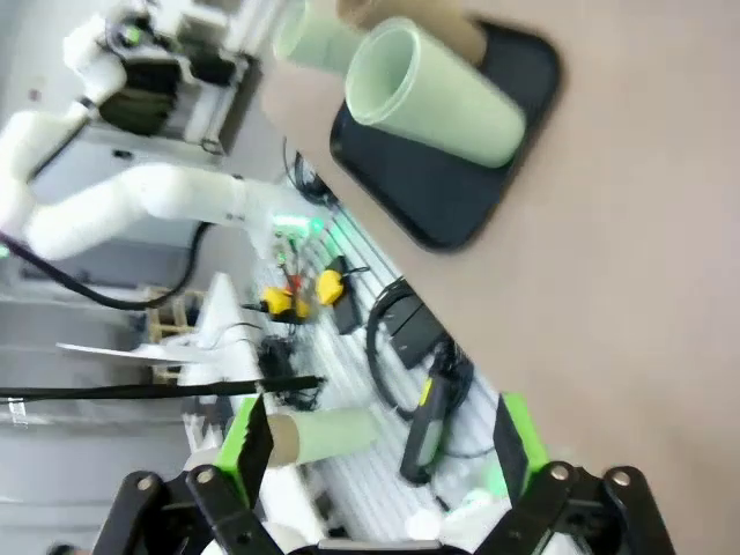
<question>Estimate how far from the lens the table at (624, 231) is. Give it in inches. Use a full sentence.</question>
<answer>From where the picture was taken, the table at (624, 231) is about 11.6 inches away.</answer>
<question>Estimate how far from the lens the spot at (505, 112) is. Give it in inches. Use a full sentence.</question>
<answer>From where the picture was taken, the spot at (505, 112) is about 13.6 inches away.</answer>
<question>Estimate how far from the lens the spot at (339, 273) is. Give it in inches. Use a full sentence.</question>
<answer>From where the picture was taken, the spot at (339, 273) is about 32.3 inches away.</answer>
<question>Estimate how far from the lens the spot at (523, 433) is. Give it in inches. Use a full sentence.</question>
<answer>From where the picture was taken, the spot at (523, 433) is about 4.3 inches away.</answer>
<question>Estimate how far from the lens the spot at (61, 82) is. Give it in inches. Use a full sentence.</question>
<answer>From where the picture was taken, the spot at (61, 82) is about 109.2 inches away.</answer>
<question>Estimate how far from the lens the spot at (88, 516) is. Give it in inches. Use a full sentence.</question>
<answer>From where the picture was taken, the spot at (88, 516) is about 80.3 inches away.</answer>
